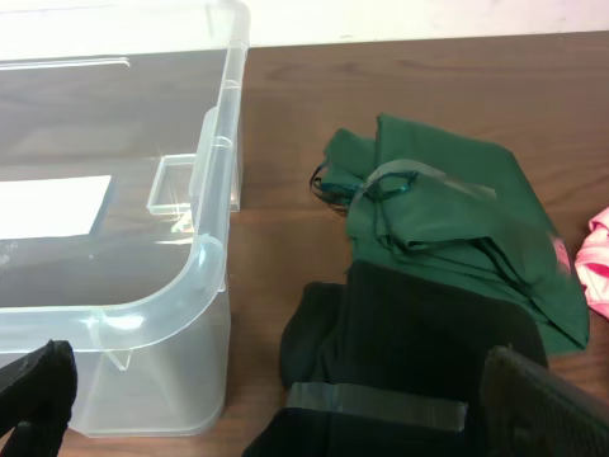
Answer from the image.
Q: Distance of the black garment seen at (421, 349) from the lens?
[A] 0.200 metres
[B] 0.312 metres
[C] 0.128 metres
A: A
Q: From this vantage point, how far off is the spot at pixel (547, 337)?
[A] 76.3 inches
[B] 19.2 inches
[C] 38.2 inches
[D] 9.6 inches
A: D
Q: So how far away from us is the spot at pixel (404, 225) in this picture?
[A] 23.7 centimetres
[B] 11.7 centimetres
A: A
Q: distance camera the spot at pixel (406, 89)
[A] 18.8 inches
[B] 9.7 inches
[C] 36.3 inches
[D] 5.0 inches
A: A
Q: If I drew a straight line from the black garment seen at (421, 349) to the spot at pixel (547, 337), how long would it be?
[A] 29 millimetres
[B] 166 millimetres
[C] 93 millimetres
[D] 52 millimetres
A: C
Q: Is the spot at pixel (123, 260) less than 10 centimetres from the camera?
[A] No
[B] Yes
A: A
